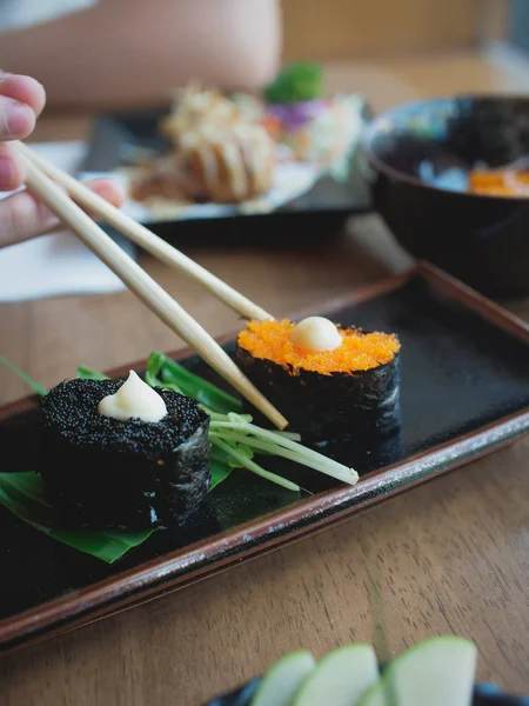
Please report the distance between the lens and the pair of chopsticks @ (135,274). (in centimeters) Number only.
33.6
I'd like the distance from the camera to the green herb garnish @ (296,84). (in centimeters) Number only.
61.2
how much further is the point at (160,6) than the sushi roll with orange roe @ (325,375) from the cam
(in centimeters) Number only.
35.7
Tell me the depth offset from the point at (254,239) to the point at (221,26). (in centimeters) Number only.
21.0
